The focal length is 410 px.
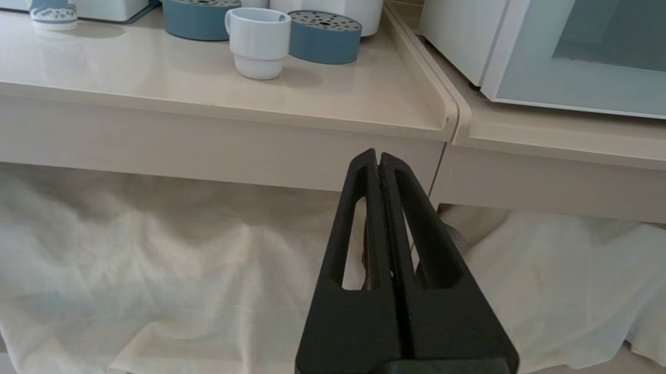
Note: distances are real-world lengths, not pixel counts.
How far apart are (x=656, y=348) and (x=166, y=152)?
3.287 ft

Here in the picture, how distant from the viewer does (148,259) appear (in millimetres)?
711

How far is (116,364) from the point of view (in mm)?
710

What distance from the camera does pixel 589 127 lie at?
0.56 metres

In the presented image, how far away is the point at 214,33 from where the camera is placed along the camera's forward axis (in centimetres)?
63.2

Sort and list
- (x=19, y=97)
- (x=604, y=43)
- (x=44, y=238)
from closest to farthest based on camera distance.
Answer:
(x=19, y=97)
(x=604, y=43)
(x=44, y=238)

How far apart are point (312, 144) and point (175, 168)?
17.0cm

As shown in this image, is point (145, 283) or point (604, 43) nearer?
point (604, 43)

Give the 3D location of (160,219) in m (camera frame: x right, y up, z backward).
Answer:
(-0.291, -0.055, -0.707)

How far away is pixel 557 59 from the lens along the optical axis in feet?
1.73

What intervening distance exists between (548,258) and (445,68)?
15.57 inches

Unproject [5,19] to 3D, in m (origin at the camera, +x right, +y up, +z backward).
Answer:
(-0.460, 0.235, -0.589)

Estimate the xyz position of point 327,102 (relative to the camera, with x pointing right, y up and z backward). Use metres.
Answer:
(-0.006, 0.103, -0.503)

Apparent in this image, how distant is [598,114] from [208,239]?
0.65 m

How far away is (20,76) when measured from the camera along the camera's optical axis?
0.45 metres

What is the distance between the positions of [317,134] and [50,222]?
535 mm

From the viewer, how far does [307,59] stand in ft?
2.04

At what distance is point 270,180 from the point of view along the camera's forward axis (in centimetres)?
52.0

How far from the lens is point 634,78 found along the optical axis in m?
0.56

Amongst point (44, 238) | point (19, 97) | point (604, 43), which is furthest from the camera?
point (44, 238)

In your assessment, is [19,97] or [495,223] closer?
[19,97]

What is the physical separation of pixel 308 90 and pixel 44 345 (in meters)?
0.63

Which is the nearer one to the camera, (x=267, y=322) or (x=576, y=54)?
(x=576, y=54)
